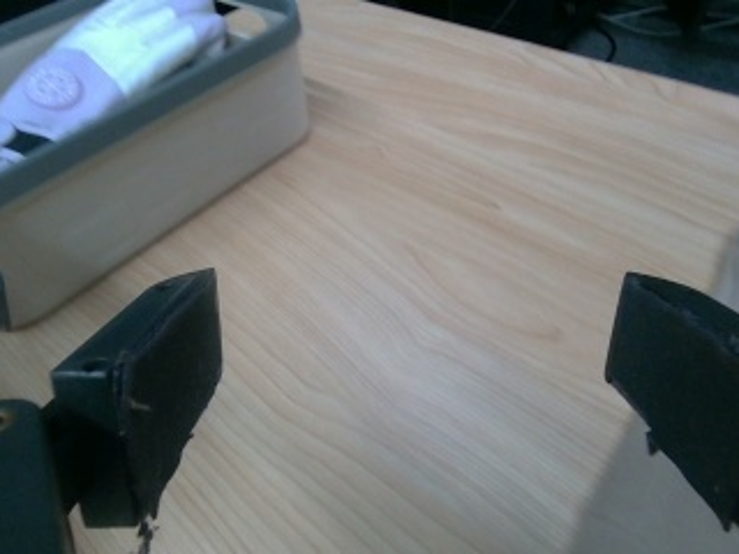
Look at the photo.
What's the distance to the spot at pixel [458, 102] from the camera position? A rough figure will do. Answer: 38 cm
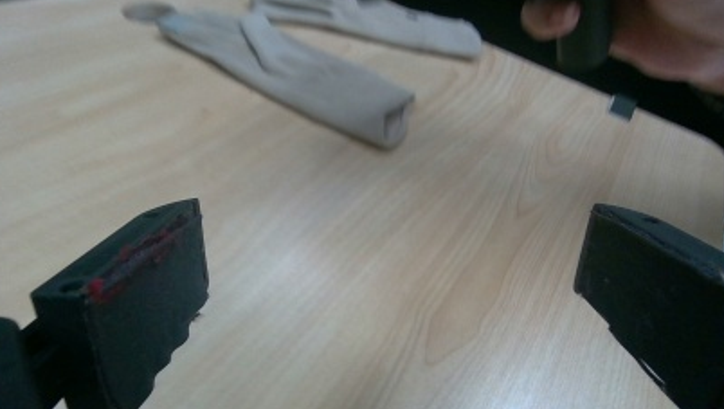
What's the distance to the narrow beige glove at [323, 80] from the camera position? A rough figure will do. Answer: 33 cm
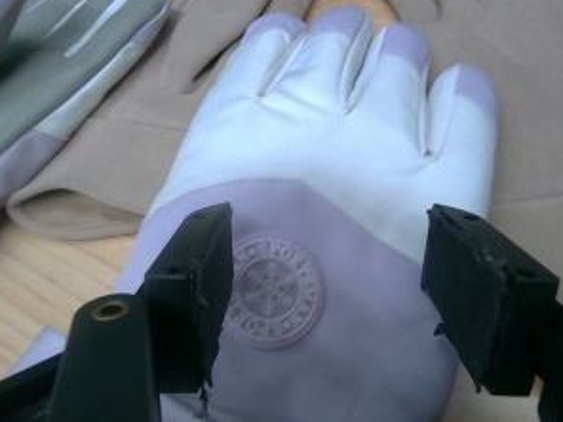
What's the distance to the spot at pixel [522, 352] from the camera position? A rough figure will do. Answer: 7 cm
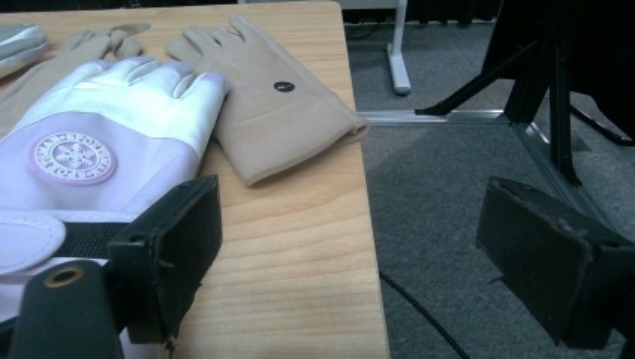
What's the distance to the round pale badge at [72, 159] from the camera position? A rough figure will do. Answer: 14 cm
